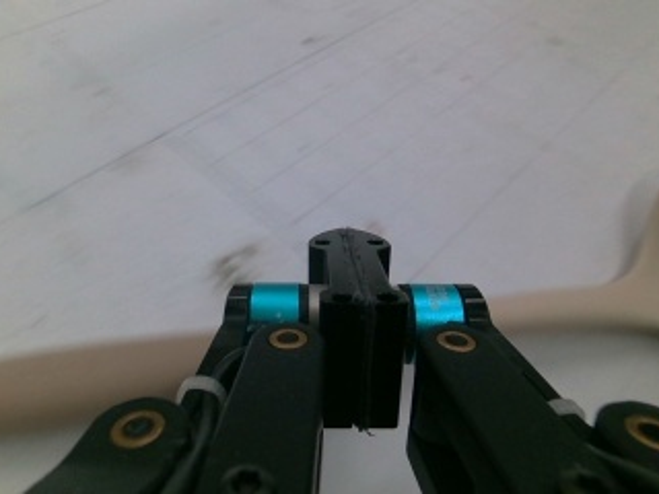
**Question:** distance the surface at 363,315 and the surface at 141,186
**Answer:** 5.6 inches

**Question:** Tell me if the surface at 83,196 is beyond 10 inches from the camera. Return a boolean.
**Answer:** False

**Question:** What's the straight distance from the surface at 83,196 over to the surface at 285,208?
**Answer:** 3.2 inches

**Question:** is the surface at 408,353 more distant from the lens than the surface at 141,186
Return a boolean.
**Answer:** False

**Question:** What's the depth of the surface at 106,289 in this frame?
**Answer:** 6.0 inches

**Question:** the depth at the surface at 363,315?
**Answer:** 2.9 inches

